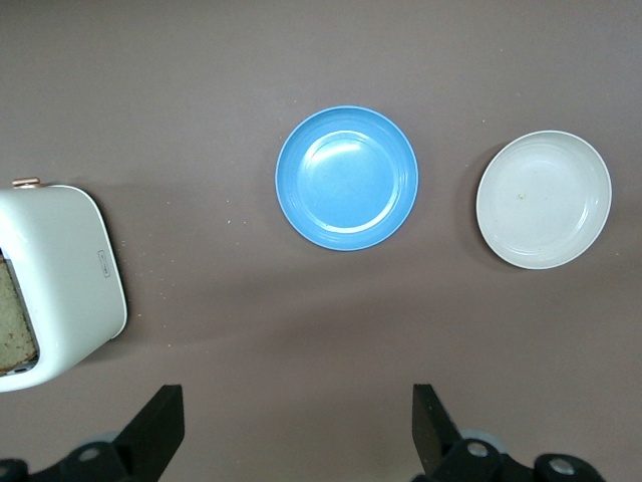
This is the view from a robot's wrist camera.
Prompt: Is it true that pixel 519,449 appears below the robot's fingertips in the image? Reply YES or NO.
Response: YES.

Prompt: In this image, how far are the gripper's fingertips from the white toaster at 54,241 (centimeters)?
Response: 41.2 centimeters.

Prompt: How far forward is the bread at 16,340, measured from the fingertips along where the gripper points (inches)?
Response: 9.2 inches along the approach axis.

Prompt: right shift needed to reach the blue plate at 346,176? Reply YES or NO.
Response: YES

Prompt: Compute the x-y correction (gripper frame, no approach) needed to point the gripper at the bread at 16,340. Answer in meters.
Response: Move the gripper 0.312 meters left and 0.058 meters down.

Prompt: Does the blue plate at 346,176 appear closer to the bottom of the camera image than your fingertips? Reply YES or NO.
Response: NO.

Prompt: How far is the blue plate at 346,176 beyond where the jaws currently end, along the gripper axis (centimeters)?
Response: Approx. 40.1 centimeters.

